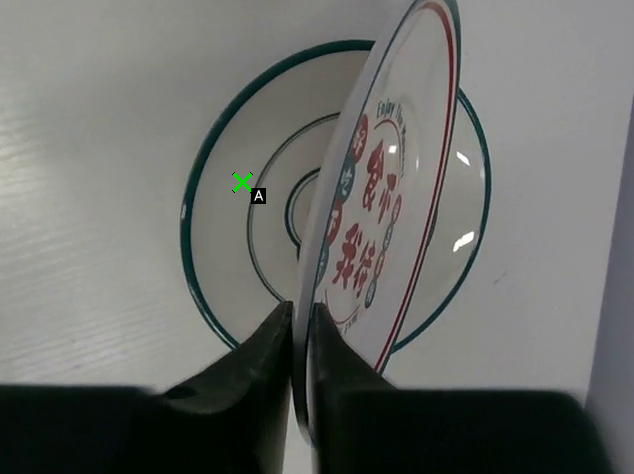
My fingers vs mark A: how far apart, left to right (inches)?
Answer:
Left: 1.2 inches
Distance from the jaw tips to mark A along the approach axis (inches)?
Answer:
Around 3.1 inches
